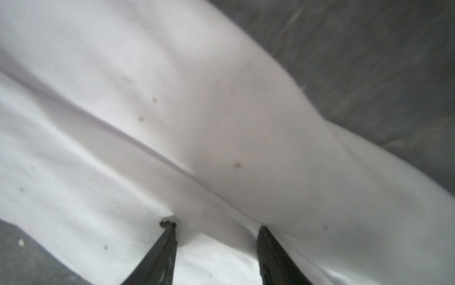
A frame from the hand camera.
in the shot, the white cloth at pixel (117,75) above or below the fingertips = above
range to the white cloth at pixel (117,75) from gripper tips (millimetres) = 97
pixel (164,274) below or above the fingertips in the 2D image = below
